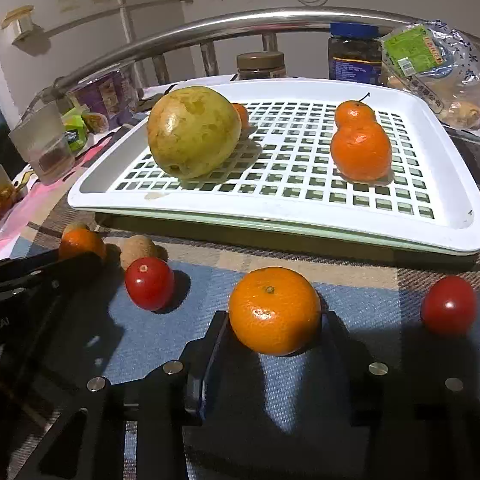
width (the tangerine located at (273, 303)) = 1.6 inches
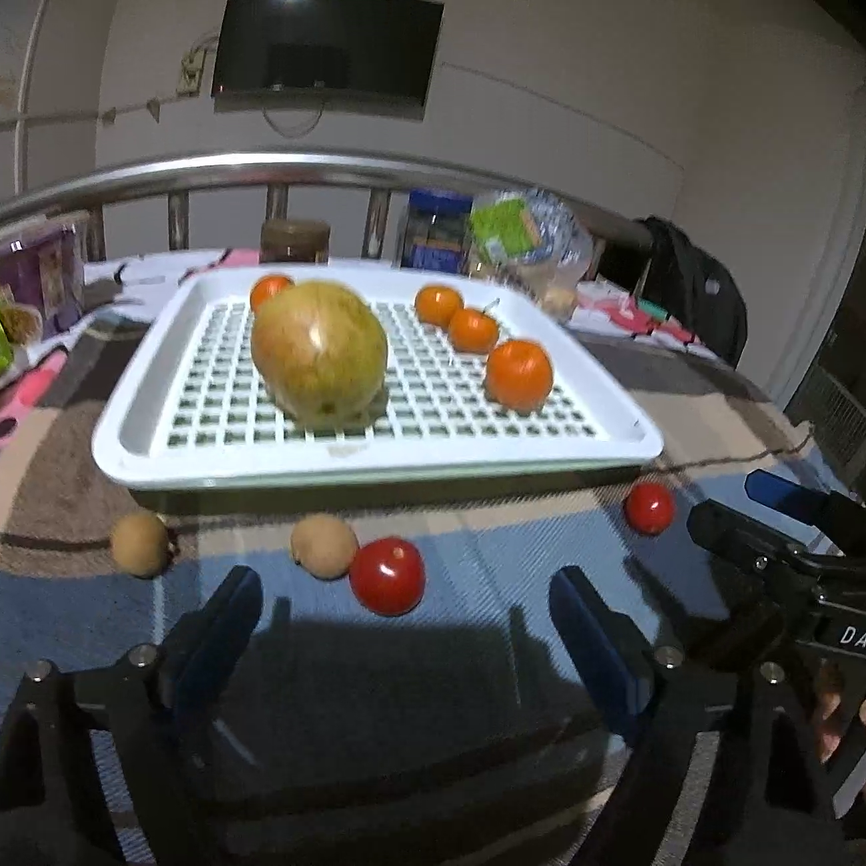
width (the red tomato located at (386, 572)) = 1.1 inches
